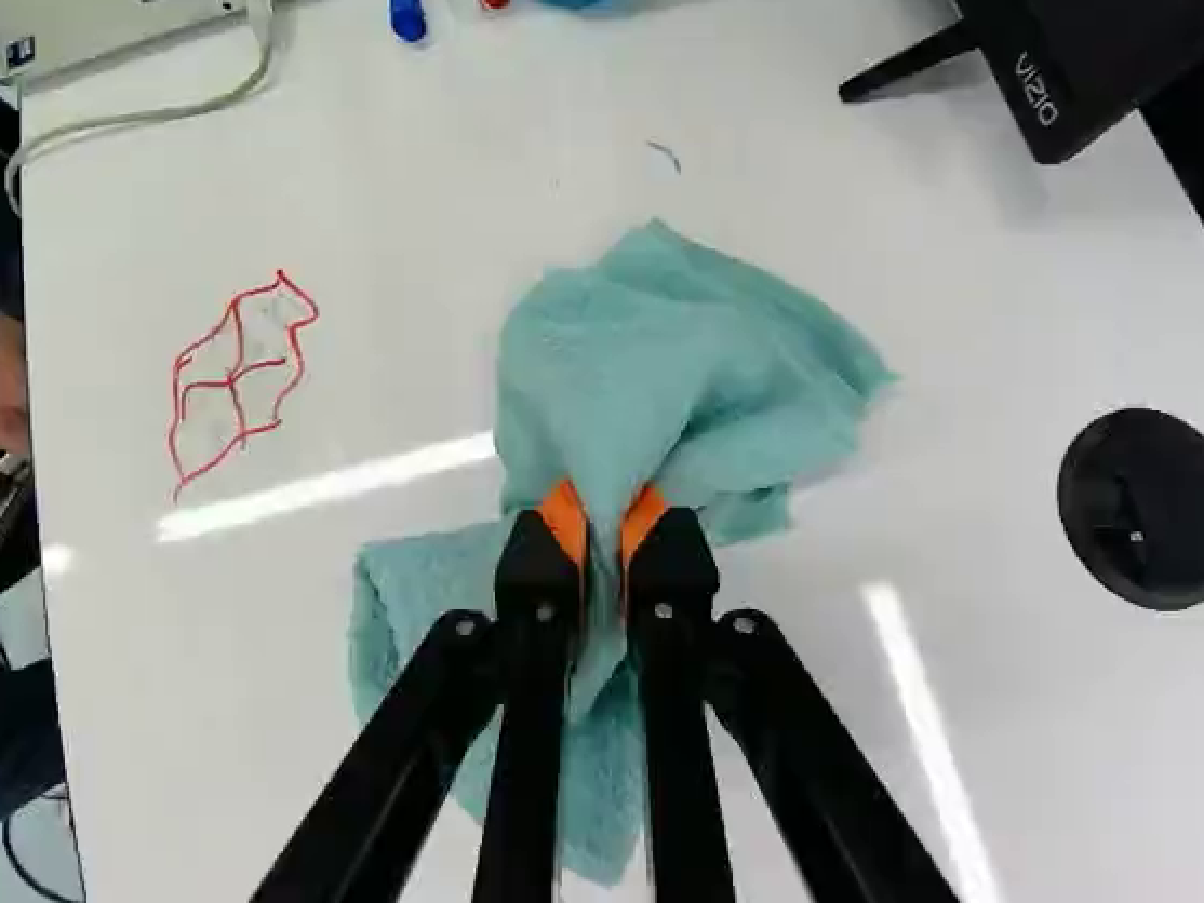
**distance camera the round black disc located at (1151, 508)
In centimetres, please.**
Roughly 23 centimetres

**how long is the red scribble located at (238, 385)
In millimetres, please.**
Roughly 101 millimetres

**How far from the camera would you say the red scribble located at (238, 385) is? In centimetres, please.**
Roughly 25 centimetres

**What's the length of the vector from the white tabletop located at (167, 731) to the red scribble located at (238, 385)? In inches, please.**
Roughly 6 inches

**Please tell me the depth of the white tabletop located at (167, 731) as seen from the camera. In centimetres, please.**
Roughly 22 centimetres

